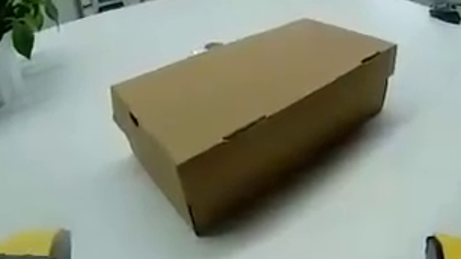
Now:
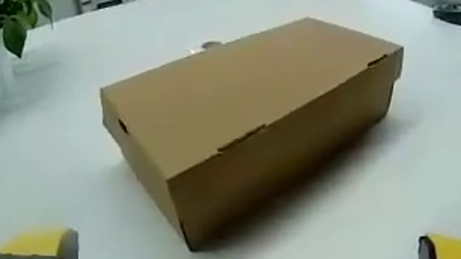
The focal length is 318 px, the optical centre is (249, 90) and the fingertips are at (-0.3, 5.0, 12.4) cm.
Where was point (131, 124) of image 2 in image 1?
[141, 117]
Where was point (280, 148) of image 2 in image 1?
[280, 140]
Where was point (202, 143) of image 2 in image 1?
[211, 131]
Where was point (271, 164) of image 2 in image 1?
[272, 154]
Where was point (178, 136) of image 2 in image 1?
[188, 125]
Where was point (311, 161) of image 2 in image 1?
[308, 153]
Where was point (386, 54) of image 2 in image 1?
[379, 52]
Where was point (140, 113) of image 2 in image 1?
[150, 107]
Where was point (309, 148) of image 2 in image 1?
[307, 139]
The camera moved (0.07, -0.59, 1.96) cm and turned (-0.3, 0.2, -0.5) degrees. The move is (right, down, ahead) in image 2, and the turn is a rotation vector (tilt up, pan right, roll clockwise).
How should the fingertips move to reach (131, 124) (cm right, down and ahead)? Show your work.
In image 1: (141, 117)
Lens distortion: small
Corrected for the turn = (141, 117) rotated by (0.3, -0.2, 0.5) degrees = (140, 114)
Shift in y = 114 - 124 = -10 px
Pixels from centre = 114 - 90 = 24 px
Depth = (focal length * move down - pixels from centre * move ahead) / shift = (318 * (-0.59) - 24 * 1.96) / (-10) = (-187.62 - 47.04) / (-10) = -234.66 / (-10) = 23.5 cm
Right of the camera ≈ -9.2 cm
Down from the camera ≈ 2.7 cm
Offset = (right, down, depth) - fingertips = (-9.2, 2.7, 23.5) - (-0.3, 5.0, 12.4) = (-8.9, -2.3, 11.1) cm
Between the fingers? no
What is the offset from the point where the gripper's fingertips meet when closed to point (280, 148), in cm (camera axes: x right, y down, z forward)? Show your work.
In image 1: (280, 140)
Lens distortion: too large to triangulate
Estimated depth ≈ 25.1 cm
Right of the camera = (x - centre x) * depth / focal length = (280 - 249) * 25.1 / 318 = 2.4 cm
Down from the camera = (y - centre y) * depth / focal length = (148 - 90) * 25.1 / 318 = 4.6 cm
Offset = (right, down, depth) - fingertips = (2.4, 4.6, 25.1) - (-0.3, 5.0, 12.4) = (2.7, -0.4, 12.7) cm
Between the fingers? no
